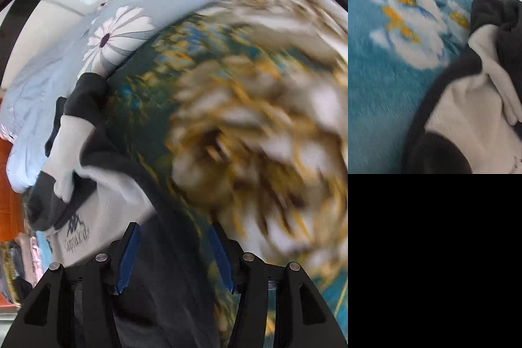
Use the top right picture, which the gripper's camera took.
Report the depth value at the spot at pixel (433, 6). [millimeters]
Approx. 249 mm

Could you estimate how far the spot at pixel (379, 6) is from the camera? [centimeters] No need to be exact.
Approx. 19 cm

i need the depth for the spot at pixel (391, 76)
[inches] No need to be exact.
Approx. 7 in

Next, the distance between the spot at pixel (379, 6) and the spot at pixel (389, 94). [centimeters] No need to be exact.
Approx. 10 cm

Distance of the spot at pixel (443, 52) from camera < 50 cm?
Yes

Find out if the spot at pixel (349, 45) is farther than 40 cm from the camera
No

